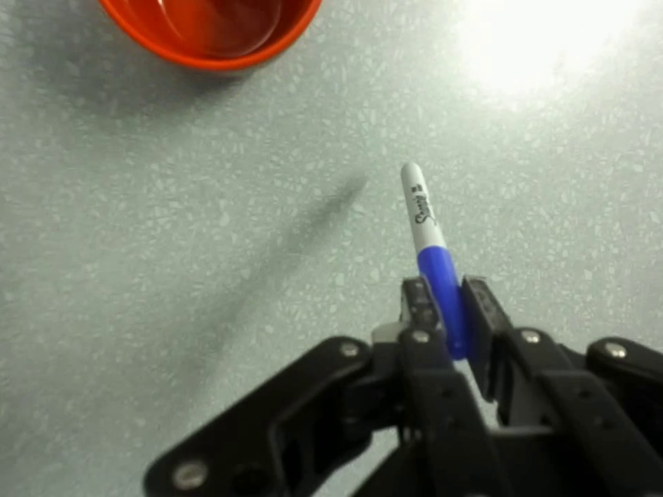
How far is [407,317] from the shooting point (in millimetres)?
147

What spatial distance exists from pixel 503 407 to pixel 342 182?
0.603 ft

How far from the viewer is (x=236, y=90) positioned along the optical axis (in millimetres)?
275

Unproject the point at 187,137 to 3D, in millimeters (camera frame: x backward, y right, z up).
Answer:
(-276, -77, 60)

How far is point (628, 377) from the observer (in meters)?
0.109

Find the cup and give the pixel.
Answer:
(202, 51)

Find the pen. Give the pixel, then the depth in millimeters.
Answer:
(437, 263), 170 millimeters

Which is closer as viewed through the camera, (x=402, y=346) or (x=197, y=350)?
(x=402, y=346)

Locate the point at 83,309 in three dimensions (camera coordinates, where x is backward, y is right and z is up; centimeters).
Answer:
(-28.5, -13.7, -3.4)

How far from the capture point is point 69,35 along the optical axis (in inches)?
10.22

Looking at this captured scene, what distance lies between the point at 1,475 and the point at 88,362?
84 millimetres

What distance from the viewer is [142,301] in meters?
0.289

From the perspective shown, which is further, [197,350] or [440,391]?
[197,350]

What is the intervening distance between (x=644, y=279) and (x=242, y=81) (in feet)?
0.935

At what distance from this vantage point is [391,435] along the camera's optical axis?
328mm

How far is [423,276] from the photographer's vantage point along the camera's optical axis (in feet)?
0.553

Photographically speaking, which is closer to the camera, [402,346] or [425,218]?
[402,346]

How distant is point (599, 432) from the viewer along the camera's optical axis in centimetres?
8.5

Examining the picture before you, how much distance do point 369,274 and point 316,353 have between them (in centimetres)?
18.6
